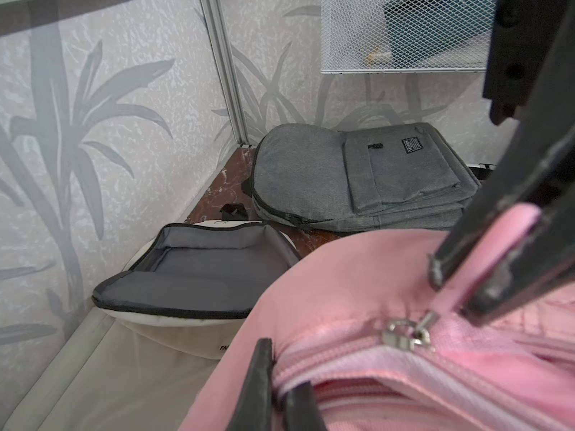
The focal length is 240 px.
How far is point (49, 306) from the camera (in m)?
0.348
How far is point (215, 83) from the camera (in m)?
0.640
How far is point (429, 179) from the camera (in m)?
0.439
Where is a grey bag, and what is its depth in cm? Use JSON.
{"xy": [385, 177], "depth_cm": 50.8}
